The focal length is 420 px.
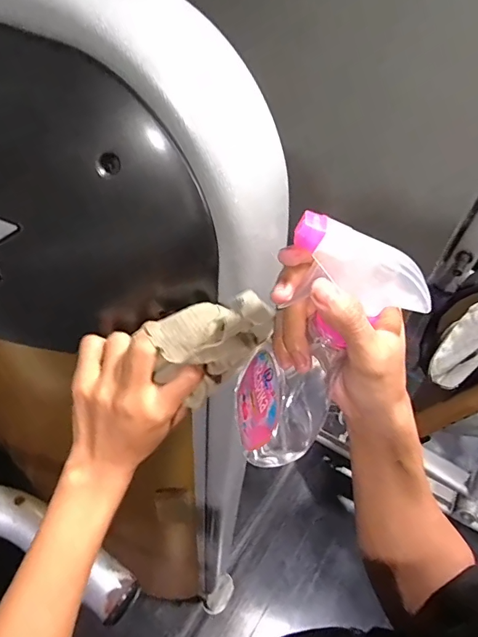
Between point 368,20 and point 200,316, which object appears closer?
point 200,316

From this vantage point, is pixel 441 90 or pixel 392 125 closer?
pixel 441 90

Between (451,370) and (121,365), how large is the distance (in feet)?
2.560

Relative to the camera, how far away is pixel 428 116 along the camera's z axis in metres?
1.426

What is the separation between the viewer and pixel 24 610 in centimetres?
29.3

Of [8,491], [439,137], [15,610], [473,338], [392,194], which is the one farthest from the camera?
[392,194]

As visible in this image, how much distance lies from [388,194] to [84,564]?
1.748 metres

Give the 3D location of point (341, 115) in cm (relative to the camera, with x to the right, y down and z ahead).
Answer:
(38.5, -76.2, 158.9)

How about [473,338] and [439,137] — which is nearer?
[473,338]

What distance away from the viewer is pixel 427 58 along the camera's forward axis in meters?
1.263

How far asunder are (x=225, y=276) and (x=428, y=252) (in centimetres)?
188.8

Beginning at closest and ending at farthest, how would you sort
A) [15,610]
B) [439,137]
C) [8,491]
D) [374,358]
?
[374,358]
[15,610]
[8,491]
[439,137]

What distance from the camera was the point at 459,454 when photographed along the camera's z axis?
1613 mm

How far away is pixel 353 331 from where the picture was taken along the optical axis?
0.739ft

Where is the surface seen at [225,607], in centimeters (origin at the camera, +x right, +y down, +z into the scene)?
(-4.0, 86.3, 126.3)

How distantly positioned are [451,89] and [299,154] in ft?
2.069

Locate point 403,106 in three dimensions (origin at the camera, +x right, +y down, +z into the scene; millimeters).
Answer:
(561, -723, 1442)

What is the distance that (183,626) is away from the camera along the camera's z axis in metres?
1.216

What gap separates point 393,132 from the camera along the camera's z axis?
154.9 cm

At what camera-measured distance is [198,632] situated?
1218mm

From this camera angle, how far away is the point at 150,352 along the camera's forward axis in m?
0.295

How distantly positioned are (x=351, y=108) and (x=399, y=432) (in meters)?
1.549

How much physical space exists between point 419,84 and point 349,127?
302 mm
